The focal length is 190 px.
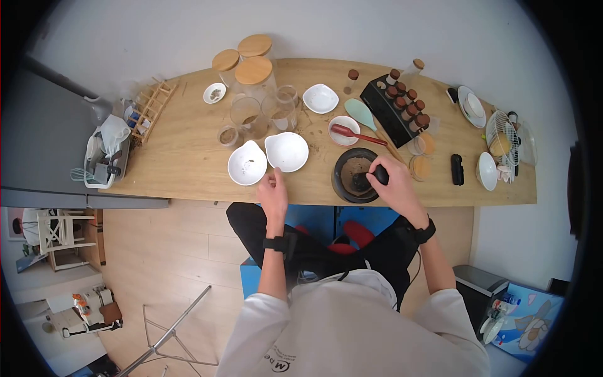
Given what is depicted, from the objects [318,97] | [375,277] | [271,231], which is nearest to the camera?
[271,231]

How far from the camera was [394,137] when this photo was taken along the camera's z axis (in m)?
0.502

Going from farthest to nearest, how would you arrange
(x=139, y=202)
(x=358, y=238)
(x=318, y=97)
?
(x=139, y=202) → (x=358, y=238) → (x=318, y=97)

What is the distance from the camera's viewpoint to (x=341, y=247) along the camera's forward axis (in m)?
0.645

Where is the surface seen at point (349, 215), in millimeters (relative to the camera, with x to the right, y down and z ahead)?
(341, 140, 1021)

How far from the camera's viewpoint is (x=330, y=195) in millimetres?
537

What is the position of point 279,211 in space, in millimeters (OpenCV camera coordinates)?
(-19, 47, 435)

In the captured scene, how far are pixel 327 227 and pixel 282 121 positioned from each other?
718mm

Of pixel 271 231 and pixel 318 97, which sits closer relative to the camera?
pixel 271 231

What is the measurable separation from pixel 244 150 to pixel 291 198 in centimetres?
19.4

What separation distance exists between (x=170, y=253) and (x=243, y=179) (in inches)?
51.11

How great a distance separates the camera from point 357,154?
450mm

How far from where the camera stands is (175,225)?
134.2 centimetres

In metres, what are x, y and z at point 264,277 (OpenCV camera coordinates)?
(-0.051, 0.191, 0.391)

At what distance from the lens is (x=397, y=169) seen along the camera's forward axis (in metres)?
0.328

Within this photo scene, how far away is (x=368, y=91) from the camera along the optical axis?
49.0cm

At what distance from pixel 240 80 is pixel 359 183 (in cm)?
38.8

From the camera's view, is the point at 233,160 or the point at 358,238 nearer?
the point at 233,160

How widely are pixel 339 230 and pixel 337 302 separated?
0.697 meters

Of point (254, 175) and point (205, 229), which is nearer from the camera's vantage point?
point (254, 175)

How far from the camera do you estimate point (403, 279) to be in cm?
49.7

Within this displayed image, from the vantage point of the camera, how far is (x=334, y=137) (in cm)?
52.3

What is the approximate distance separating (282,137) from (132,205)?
1553 millimetres
